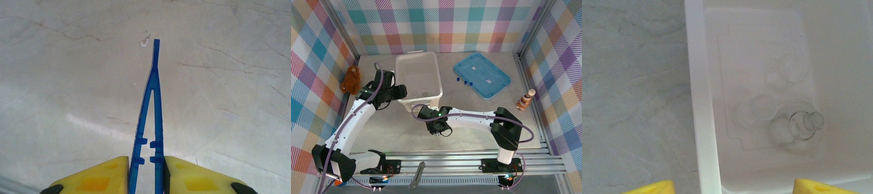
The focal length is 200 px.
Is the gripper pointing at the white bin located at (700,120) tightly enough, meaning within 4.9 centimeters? Yes.
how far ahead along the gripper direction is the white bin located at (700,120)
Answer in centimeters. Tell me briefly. Estimated 4.3 centimeters.
